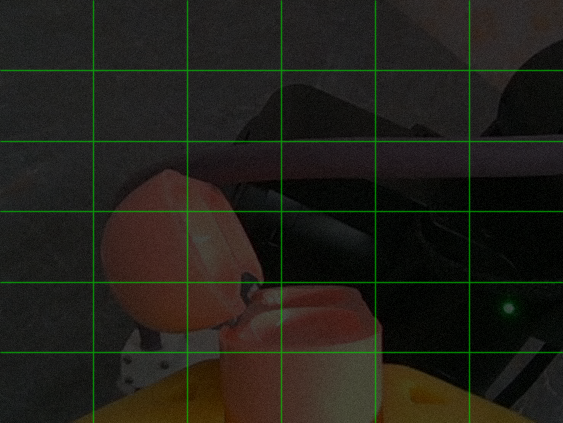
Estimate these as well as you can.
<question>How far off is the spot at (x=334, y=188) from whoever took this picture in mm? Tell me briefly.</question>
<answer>Somewhere near 170 mm.</answer>
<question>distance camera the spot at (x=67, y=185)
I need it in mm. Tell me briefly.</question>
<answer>Somewhere near 428 mm.</answer>
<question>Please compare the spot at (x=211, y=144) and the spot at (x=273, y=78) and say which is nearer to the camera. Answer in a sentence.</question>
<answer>It looks like the spot at (x=211, y=144) is nearer.</answer>
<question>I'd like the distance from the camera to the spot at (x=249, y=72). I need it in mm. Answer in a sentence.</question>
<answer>I'd estimate 604 mm.</answer>
